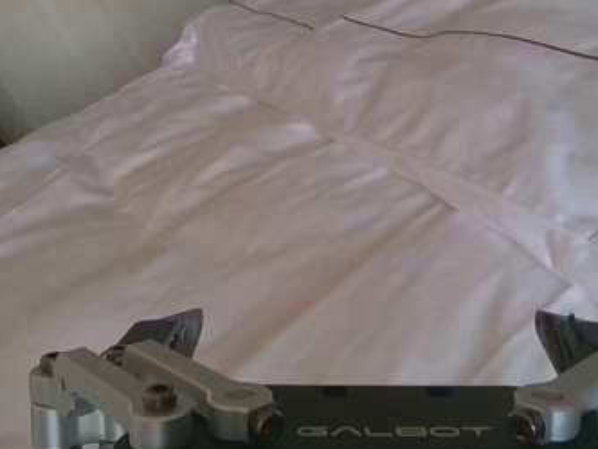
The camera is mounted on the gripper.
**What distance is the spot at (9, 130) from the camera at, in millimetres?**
around 3422mm

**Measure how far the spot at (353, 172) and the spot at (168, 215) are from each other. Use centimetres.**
around 25.4cm

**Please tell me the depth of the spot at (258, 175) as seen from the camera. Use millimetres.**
around 869mm

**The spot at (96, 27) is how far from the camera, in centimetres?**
around 345.4cm

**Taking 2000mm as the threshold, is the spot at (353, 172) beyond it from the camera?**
nope

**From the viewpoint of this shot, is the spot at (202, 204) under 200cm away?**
yep

